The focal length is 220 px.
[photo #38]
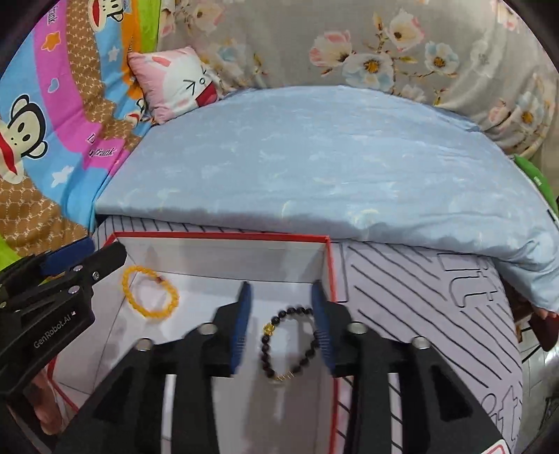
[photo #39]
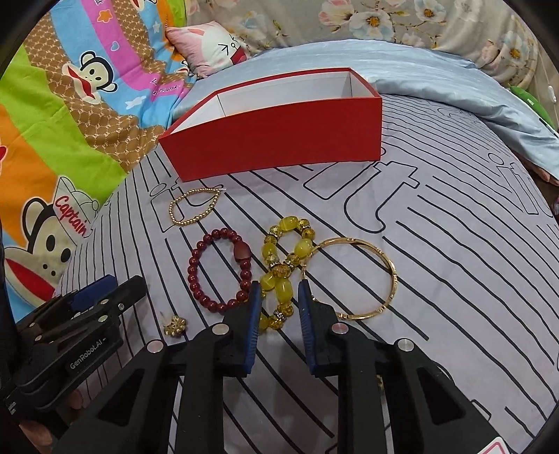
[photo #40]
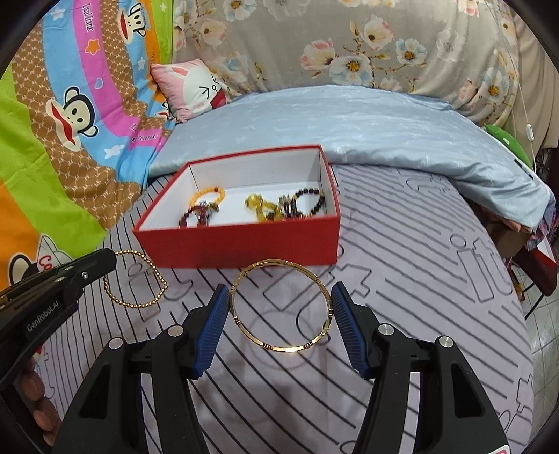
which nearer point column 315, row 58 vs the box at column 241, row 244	the box at column 241, row 244
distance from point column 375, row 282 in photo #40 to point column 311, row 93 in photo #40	38 in
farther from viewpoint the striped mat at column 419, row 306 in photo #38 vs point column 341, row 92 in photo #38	point column 341, row 92 in photo #38
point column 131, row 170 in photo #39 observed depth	13 in
